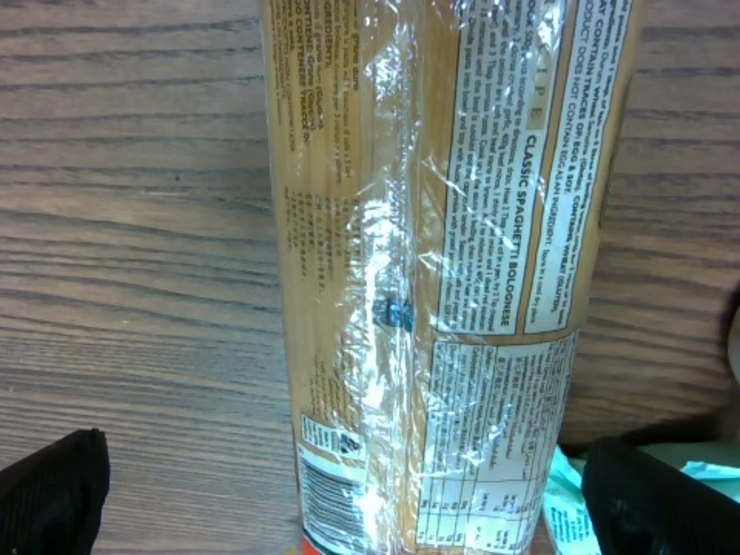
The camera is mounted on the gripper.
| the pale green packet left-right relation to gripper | right |
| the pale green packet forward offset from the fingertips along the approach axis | 54 mm |
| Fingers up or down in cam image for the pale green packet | down |
